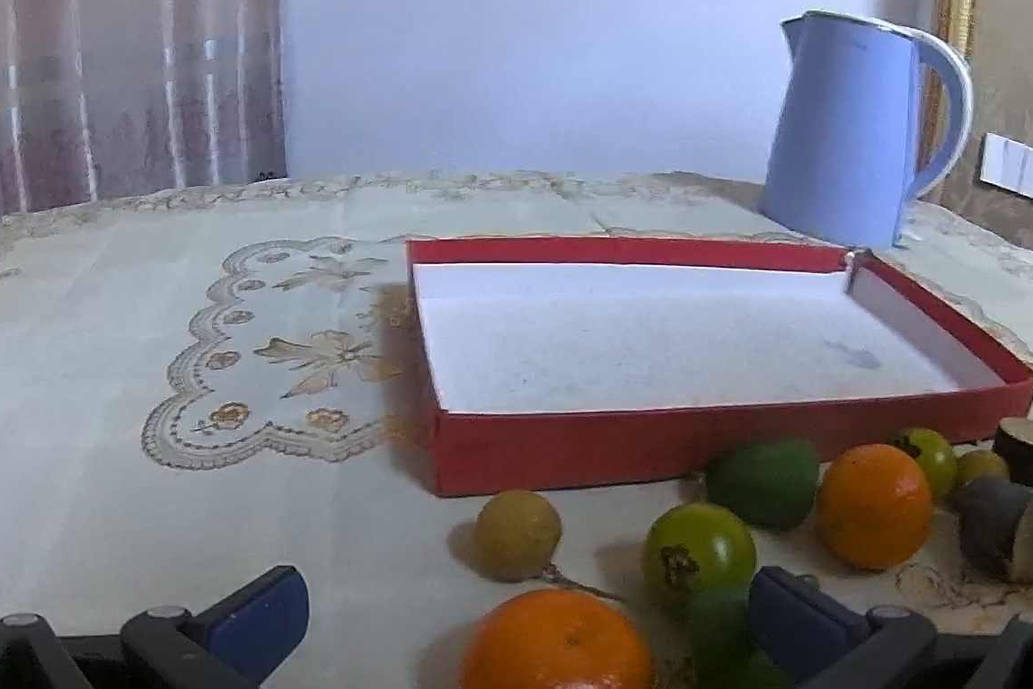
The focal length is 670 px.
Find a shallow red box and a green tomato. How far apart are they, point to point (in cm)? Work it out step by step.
Shallow red box: at (577, 361), depth ≈ 32.5 cm
Green tomato: at (696, 547), depth ≈ 18.0 cm
Gap in the image plane ≈ 6.6 cm
Depth gap = 32.5 - 18.0 = 14.5 cm
Total distance = sqrt(gap in the image plane^2 + depth gap^2) = sqrt(6.6^2 + 14.5^2) = 15.9 cm
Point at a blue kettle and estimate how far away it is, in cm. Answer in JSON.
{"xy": [846, 174], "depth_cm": 56.4}
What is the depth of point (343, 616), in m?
0.18
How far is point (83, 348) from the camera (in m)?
0.31
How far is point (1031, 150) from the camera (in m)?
0.87
